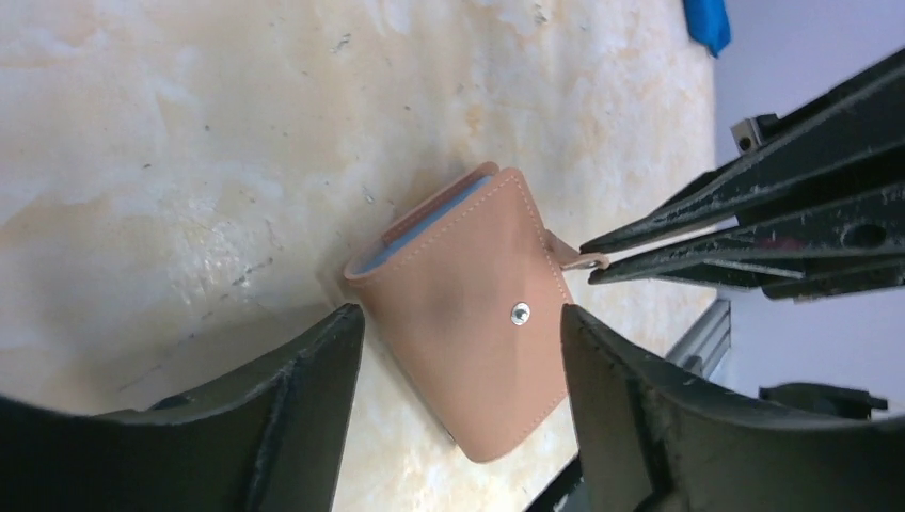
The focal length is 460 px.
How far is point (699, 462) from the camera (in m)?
0.06
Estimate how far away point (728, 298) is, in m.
0.69
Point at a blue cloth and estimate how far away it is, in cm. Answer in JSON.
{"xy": [708, 31], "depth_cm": 49.7}
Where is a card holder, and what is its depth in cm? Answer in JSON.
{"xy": [457, 282], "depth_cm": 16.1}
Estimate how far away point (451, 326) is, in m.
0.16
